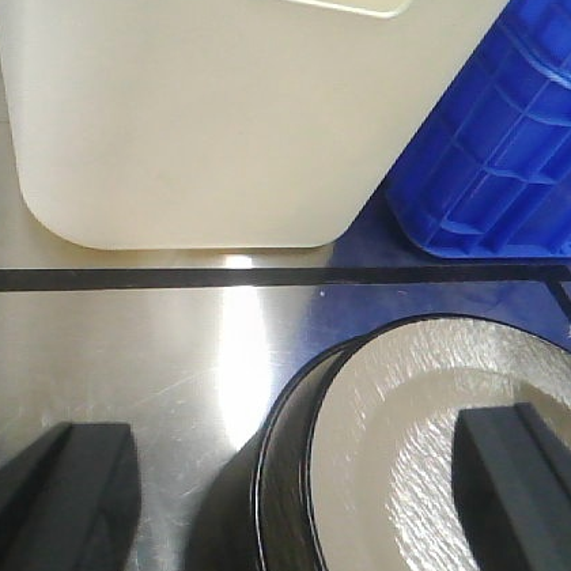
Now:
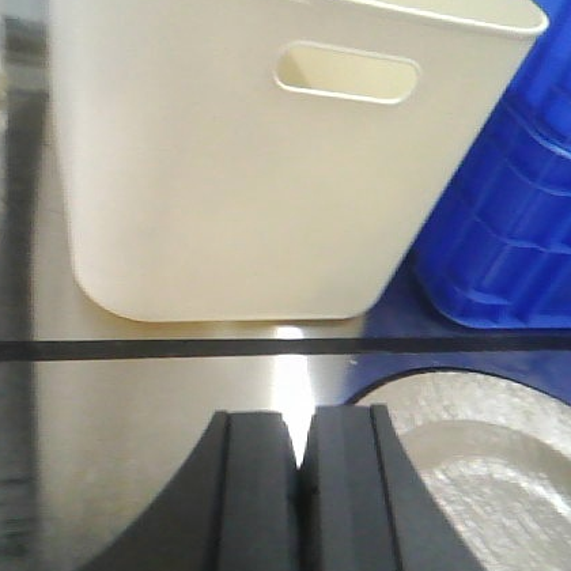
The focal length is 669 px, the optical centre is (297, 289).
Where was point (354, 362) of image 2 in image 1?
[322, 293]
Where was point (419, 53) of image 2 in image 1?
out of view
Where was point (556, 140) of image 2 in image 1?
[551, 65]
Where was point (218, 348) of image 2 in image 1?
[180, 279]
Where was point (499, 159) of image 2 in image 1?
[487, 82]
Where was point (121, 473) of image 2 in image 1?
[78, 415]
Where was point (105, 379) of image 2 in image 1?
[57, 313]
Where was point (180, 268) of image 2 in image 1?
[139, 194]
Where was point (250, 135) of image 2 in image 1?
[223, 48]
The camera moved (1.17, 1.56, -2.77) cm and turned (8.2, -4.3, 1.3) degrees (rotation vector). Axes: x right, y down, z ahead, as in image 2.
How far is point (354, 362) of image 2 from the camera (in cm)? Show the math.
Same point in image 1: (322, 293)
Lens distortion: small
With the camera's turn undone = (322, 293) rotated by (-8.2, 4.3, -1.3) degrees = (374, 389)
Parallax in y = 389 - 362 = 27 px
Pixels from centre = 389 - 289 = 100 px
Depth = (focal length · move down - pixels from centre · move ahead) / parallax = (669 · 1.56 - 100 · (-2.77)) / 27 = (1043.64 - (-277)) / 27 = 1320.64 / 27 = 48.9 cm
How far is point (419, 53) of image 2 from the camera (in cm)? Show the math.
Same point in image 1: out of view, so can't triangulate
Depth by eye ≈ 33.3 cm
